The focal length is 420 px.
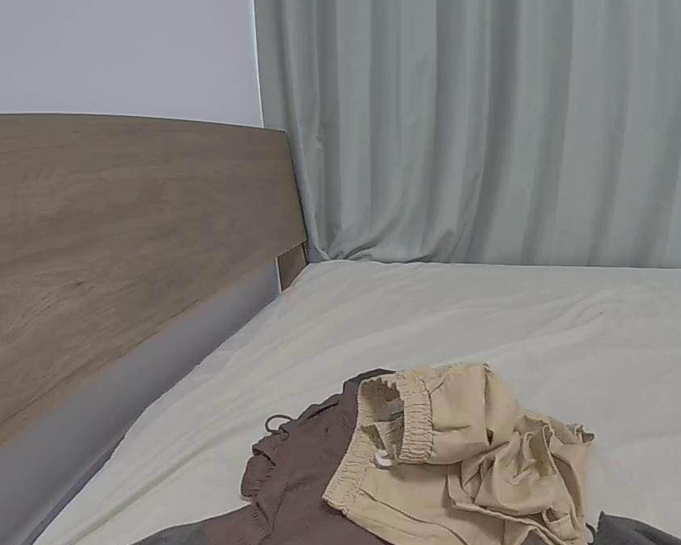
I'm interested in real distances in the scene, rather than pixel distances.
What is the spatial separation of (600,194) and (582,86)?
37.1cm

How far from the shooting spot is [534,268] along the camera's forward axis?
4.243ft

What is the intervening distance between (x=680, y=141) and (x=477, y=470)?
140.9cm

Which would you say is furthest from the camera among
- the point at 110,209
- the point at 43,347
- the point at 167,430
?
the point at 110,209

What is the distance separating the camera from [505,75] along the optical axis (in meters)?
1.242

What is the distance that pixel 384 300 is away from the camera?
1093 millimetres

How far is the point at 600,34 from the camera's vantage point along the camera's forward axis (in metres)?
1.112

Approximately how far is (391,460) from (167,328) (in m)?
0.606

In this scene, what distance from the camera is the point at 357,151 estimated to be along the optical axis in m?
1.429

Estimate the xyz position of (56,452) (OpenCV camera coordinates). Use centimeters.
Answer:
(-47.2, 27.7, 57.8)

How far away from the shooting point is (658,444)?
435 mm

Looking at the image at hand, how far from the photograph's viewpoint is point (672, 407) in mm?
501

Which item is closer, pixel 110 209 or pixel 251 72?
pixel 110 209

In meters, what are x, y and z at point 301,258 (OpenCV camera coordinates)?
(-0.143, -0.052, 1.532)

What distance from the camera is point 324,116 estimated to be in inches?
56.29

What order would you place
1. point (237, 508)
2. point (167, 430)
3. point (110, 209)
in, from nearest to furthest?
point (237, 508), point (167, 430), point (110, 209)

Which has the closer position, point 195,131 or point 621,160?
point 195,131

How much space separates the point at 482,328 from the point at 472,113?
79.4 cm

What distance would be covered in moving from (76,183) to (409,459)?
2.004 ft

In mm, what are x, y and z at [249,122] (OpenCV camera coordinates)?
(-303, -494, 1355)

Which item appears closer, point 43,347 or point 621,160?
point 43,347

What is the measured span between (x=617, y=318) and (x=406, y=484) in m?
0.745

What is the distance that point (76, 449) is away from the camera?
2.013ft
